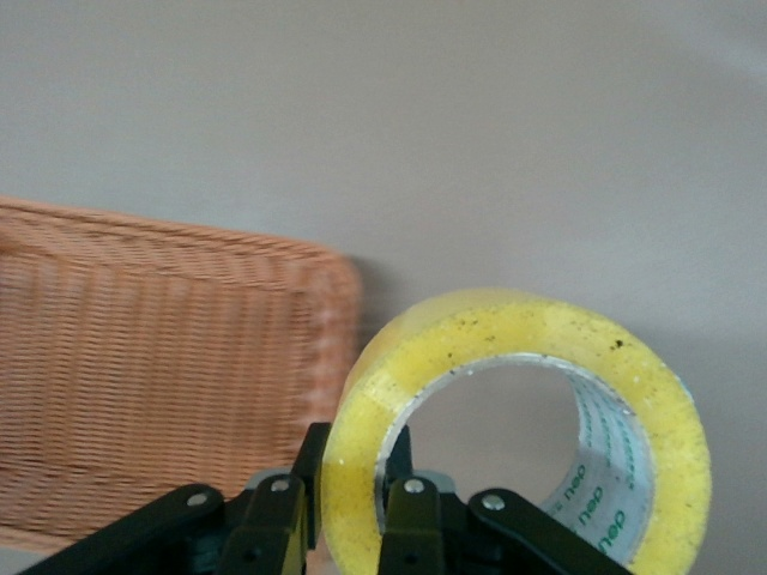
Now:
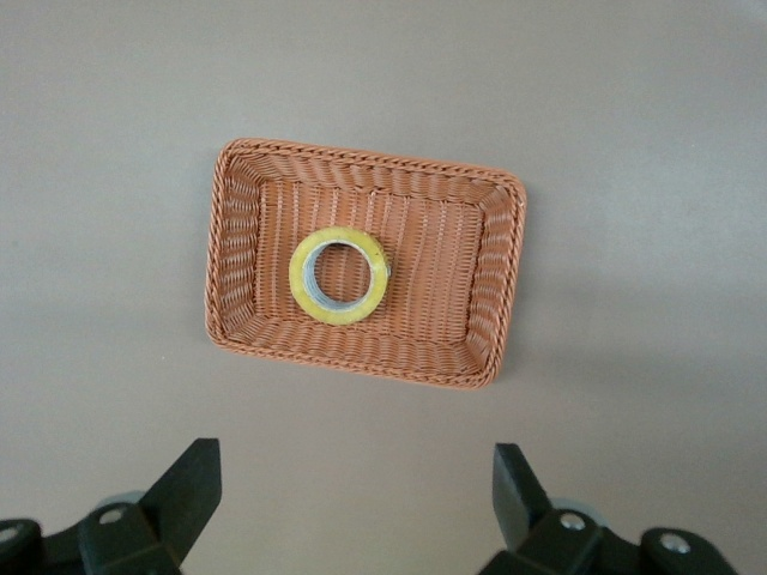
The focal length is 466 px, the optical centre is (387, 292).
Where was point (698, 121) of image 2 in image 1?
[622, 178]
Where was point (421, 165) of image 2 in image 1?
[194, 234]
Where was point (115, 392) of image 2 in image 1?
out of view
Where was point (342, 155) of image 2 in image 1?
[78, 216]
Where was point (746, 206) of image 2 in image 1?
[699, 301]
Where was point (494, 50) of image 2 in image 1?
[330, 74]
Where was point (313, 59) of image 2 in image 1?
[76, 81]
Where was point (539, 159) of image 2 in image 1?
[397, 228]
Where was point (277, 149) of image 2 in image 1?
out of view
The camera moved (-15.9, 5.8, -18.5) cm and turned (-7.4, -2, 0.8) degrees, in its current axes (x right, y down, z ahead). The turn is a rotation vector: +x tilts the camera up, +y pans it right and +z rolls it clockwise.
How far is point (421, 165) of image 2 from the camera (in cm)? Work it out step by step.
In image 1: (194, 234)
Lens distortion: small
With the camera's turn undone = (194, 234) rotated by (7.4, 2, -0.8) degrees = (207, 175)
Shift in x = 207 − 421 = -214 px
Pixels from centre = 207 − 387 = -180 px
Depth = (focal length × move right − pixels from centre × move ahead) / shift = (466 × (-15.9) − (-180) × (-18.5)) / (-214) = (-7409.4 − 3330) / (-214) = -10739.4 / (-214) = 50.2 cm
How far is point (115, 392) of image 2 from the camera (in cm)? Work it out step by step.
In image 1: out of view, so can't triangulate
Depth ≈ 62.7 cm
